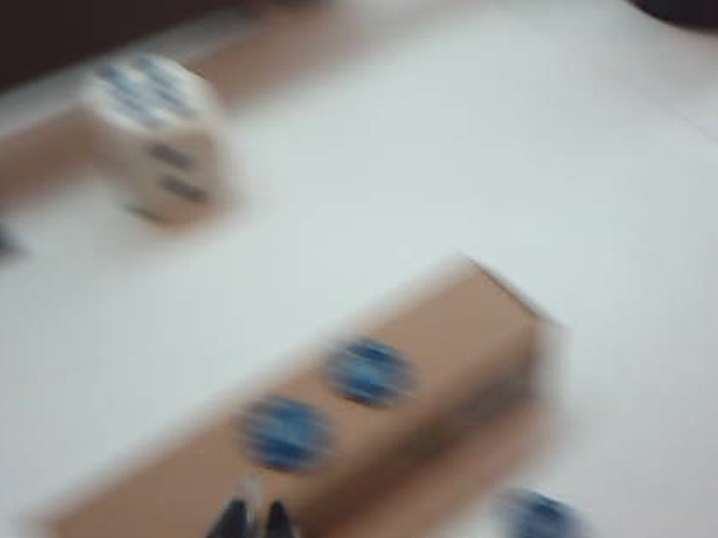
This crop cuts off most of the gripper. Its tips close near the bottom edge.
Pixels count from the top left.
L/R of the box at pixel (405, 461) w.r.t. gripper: Right
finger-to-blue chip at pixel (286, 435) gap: 31.7 cm
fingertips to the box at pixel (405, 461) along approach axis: 23.4 cm
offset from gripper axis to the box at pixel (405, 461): Right: 4.7 cm, down: 23.0 cm
